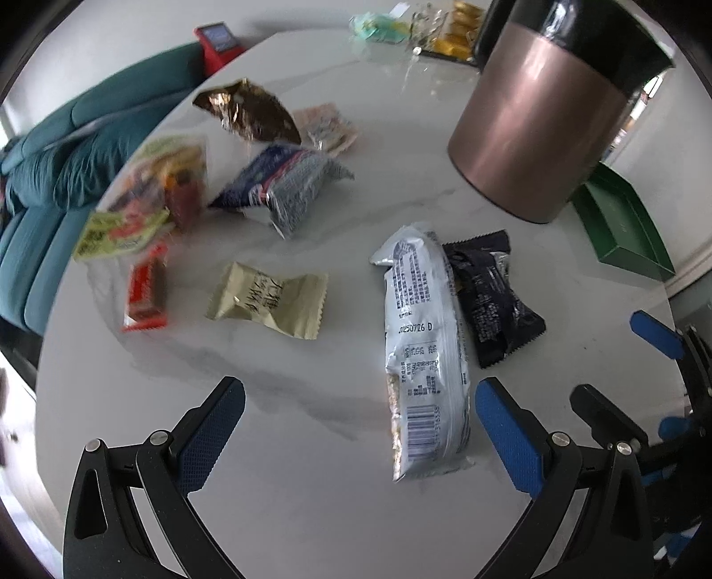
Input: Is the x-value of the gold packet at (288, 306) larger than that of the dark packet at (503, 324) in the image?
Output: No
Input: If the long white snack packet at (426, 358) were moved halfway toward the gold packet at (288, 306), would it then be left of the gold packet at (288, 306) in the camera's view?
Output: No
